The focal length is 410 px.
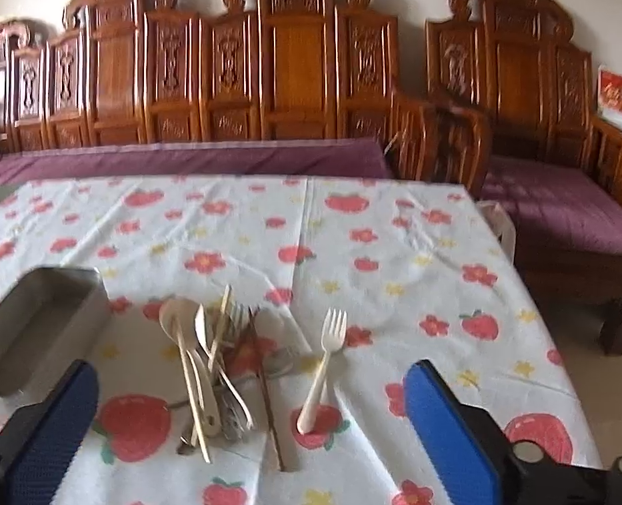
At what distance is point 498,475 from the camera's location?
0.07 meters

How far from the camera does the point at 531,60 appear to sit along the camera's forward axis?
4.037 feet

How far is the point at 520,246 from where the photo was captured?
885 mm

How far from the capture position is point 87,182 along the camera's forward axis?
81.8 cm

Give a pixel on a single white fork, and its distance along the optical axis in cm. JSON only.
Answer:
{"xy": [322, 370], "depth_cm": 39.4}

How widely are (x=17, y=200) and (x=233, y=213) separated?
0.53 metres

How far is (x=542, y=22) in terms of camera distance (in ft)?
3.86

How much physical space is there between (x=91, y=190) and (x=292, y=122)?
797 mm

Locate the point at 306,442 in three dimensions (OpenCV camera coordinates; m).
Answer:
(0.000, 0.163, 0.328)

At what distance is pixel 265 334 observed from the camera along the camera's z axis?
0.44 meters

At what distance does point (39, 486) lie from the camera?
0.210 feet

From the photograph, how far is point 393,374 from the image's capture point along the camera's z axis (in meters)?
0.40

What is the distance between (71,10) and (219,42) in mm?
682

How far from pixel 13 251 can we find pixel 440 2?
1496 millimetres

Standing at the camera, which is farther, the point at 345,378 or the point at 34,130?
the point at 34,130

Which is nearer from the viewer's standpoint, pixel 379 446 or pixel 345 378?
pixel 379 446

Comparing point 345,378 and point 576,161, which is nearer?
point 345,378

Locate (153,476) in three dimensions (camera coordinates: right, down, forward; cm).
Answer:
(-12.4, 18.6, 28.4)
